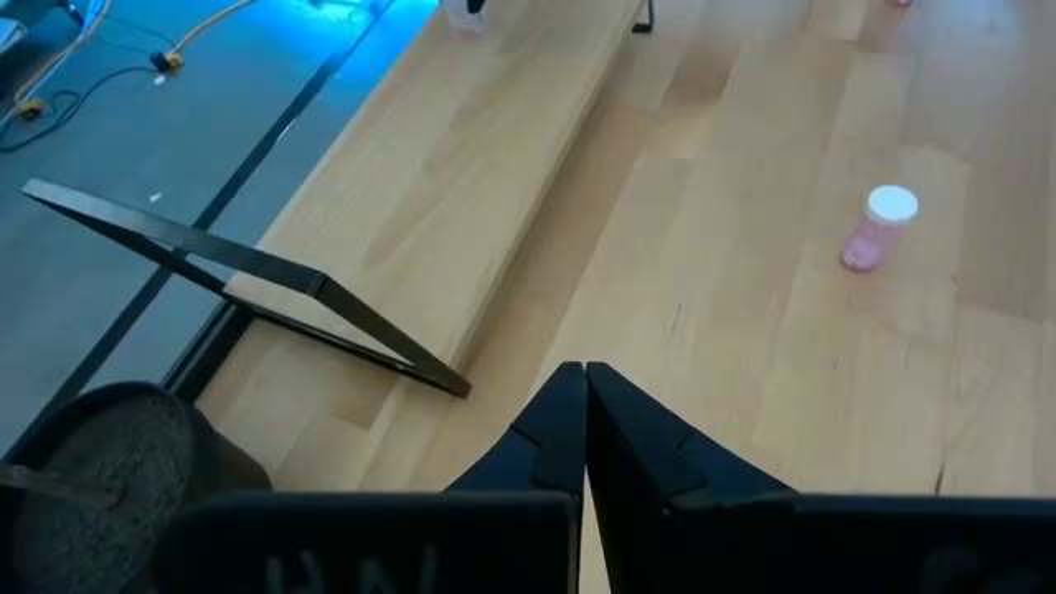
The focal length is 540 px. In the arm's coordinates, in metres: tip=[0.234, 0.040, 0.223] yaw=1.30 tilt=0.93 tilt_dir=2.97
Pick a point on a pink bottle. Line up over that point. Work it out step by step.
Pink bottle: pixel (875, 228)
Where the gripper would land: (606, 555)
Gap right in the picture ≈ 0.179 m
Gap up in the picture ≈ 0.172 m
Picture right, in the arm's axes = (cos(yaw), sin(yaw)) = (cos(1.30), sin(1.30)) = (0.267, 0.964)
Picture up, in the arm's axes = (-sin(yaw), cos(yaw)) = (-0.964, 0.267)
Move = gap right × picture right + gap up × picture up = 0.179 × (0.267, 0.964) + 0.172 × (-0.964, 0.267) = (-0.118, 0.218) m
Goal = tip + move = (0.234, 0.040) + (-0.118, 0.218) = (0.116, 0.258) m
Length of the move = √((-0.118)² + 0.218²) = 0.248 m
Already lined up (within 0.02 m)? 0.248 ≥ 0.02, so no
